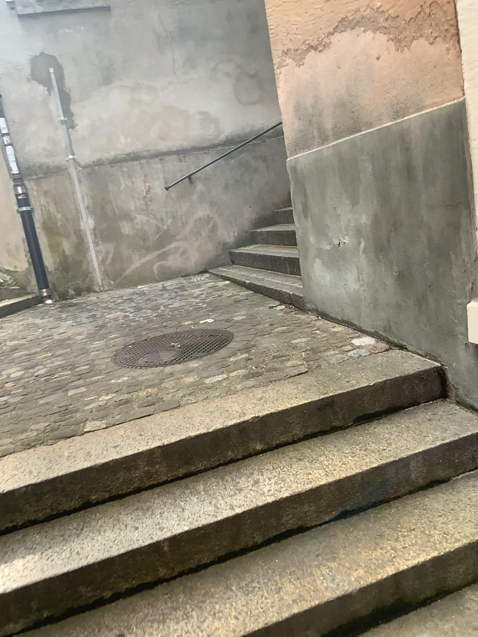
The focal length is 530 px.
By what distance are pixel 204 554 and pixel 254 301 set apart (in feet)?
8.08

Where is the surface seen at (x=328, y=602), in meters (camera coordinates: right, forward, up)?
(0.26, 1.52, -0.83)

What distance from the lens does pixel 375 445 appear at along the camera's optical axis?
199cm

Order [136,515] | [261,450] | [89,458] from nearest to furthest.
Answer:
[136,515], [89,458], [261,450]

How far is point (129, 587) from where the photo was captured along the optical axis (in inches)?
64.8

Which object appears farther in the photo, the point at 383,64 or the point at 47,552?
the point at 383,64

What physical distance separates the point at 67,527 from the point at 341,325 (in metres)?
1.84

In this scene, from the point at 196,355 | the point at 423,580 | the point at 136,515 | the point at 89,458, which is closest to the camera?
the point at 423,580

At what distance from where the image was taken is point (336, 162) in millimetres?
2723

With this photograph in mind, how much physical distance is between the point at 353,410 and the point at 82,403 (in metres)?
1.23

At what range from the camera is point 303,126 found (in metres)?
2.92

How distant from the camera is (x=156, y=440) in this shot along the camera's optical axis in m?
1.97

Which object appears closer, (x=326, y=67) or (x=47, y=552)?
(x=47, y=552)

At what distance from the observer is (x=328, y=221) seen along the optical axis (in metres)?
2.92

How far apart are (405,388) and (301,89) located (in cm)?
169

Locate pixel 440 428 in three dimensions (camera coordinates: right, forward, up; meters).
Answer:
(0.78, 2.04, -0.45)

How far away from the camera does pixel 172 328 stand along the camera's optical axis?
11.9 feet

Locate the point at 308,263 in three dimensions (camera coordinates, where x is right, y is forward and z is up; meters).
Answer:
(0.44, 3.31, 0.30)

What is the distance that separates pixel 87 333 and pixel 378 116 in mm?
2553

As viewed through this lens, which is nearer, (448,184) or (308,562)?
(308,562)

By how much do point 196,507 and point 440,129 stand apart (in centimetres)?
159

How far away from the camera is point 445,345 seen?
7.31 ft

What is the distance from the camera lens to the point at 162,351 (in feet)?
10.2
